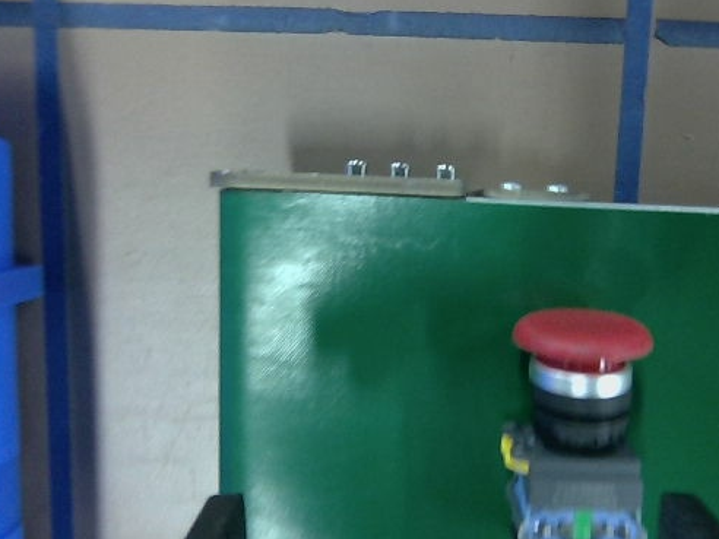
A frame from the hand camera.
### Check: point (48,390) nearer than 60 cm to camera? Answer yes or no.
yes

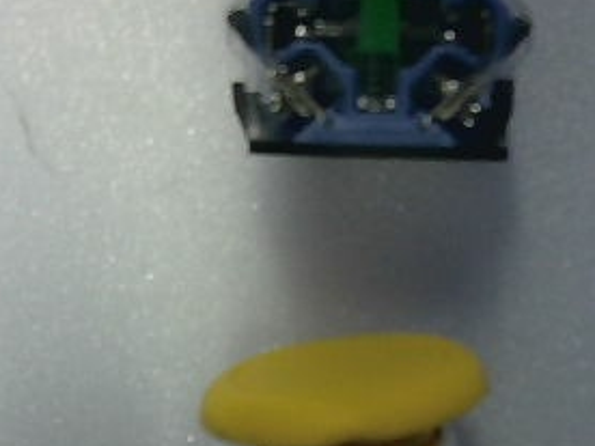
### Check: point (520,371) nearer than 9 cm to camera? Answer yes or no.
no

